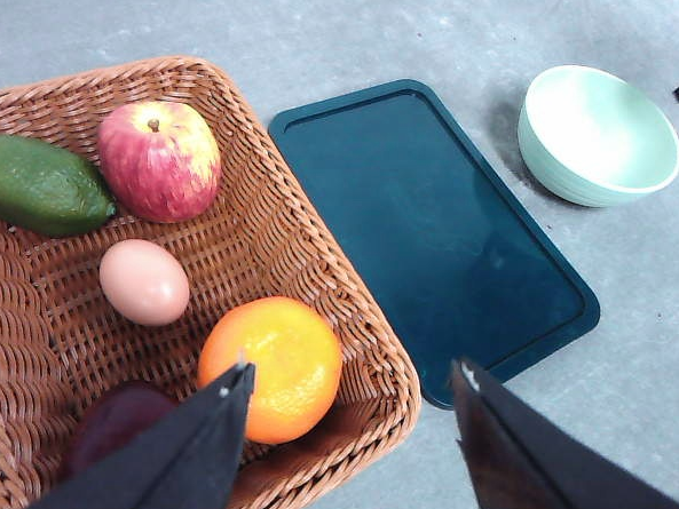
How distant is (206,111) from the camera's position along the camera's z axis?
37.8 cm

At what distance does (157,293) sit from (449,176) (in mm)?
257

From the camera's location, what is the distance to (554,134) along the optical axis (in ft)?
1.629

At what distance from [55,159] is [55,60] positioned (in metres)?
0.170

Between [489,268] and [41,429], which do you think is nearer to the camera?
[41,429]

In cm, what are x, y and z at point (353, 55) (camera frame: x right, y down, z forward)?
(1.3, -19.1, 49.9)

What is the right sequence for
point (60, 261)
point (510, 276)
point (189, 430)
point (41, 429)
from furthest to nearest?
point (510, 276), point (60, 261), point (41, 429), point (189, 430)

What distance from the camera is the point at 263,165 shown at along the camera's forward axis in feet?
1.112

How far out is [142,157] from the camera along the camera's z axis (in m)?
0.304

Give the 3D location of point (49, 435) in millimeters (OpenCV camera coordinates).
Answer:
(-145, 91, 269)

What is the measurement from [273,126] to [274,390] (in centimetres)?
24.2

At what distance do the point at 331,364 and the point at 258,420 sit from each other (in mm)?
46

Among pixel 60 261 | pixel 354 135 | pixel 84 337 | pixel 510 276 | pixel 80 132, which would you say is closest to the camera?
pixel 84 337

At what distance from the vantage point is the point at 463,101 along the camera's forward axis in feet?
1.622

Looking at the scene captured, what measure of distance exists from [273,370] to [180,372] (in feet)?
0.264

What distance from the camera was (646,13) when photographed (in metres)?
0.634

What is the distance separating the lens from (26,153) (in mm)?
306

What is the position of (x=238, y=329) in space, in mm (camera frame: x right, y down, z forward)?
(-53, 40, 274)

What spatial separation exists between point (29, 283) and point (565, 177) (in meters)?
0.389

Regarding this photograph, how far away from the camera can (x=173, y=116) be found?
1.064ft

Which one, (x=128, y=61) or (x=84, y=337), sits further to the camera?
(x=128, y=61)

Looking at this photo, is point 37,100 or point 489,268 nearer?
point 37,100

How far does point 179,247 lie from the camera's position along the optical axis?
0.354m
